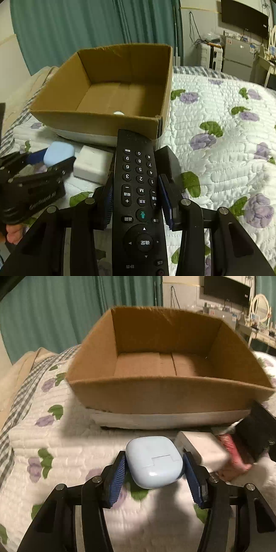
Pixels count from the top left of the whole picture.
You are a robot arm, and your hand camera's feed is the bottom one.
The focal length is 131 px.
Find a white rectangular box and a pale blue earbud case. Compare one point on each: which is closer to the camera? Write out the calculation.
White rectangular box: at (202, 448), depth ≈ 11.8 cm
Pale blue earbud case: at (154, 463), depth ≈ 9.7 cm
Depths: 9.7 < 11.8
Closer to the camera: pale blue earbud case
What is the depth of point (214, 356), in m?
0.233
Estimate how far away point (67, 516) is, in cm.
4.6
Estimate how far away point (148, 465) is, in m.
0.094
